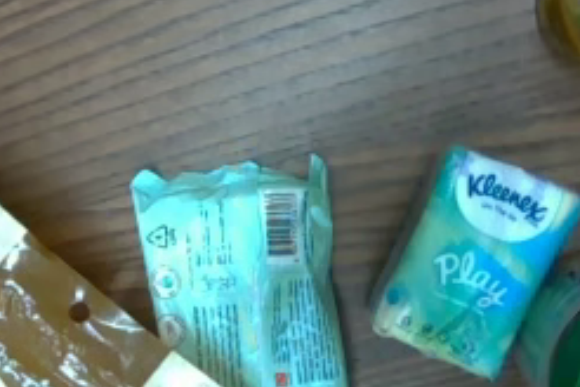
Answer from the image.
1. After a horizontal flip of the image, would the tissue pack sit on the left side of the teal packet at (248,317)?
Yes.
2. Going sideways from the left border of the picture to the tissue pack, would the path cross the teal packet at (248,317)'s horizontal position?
Yes.
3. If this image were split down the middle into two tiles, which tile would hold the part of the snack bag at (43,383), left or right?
Left.
